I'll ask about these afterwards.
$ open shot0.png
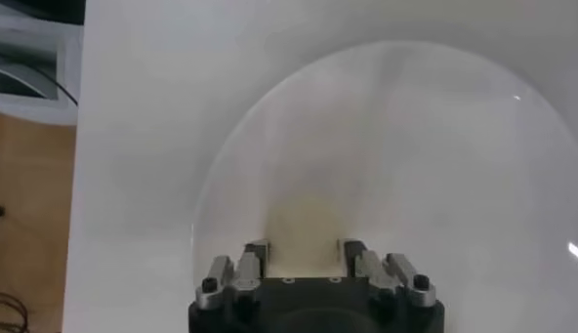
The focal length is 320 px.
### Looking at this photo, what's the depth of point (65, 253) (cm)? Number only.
93.5

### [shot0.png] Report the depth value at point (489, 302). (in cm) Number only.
26.0

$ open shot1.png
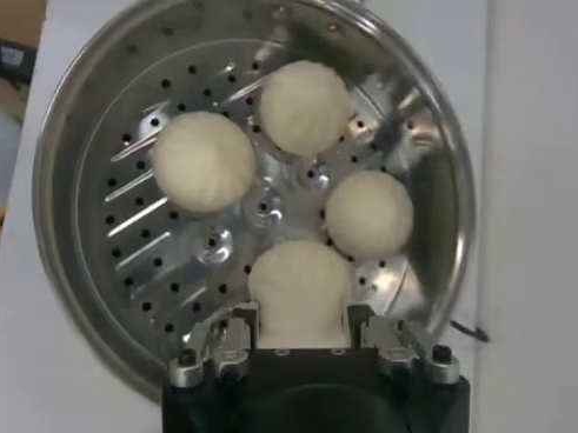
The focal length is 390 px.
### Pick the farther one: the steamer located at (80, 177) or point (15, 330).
point (15, 330)

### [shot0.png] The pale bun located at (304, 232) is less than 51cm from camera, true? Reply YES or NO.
YES.

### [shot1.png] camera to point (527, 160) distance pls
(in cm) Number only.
54.4

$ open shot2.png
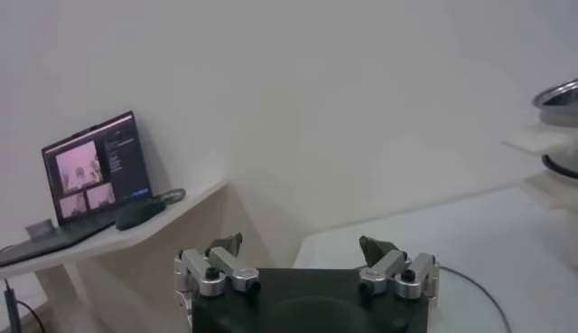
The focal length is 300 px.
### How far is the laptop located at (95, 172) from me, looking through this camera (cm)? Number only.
87.0

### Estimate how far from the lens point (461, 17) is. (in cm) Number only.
60.1

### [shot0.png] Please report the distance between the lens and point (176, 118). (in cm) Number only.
24.0

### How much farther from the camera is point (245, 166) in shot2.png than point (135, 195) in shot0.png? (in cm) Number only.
56.1

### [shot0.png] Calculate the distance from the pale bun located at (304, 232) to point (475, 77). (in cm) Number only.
17.8

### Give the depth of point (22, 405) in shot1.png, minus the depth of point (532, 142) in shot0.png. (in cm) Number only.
12.8

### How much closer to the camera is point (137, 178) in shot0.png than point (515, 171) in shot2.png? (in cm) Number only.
40.4

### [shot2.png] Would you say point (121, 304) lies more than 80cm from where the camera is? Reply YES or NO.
YES.

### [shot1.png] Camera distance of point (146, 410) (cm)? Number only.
41.2

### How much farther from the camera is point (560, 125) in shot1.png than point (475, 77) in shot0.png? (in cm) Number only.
25.5

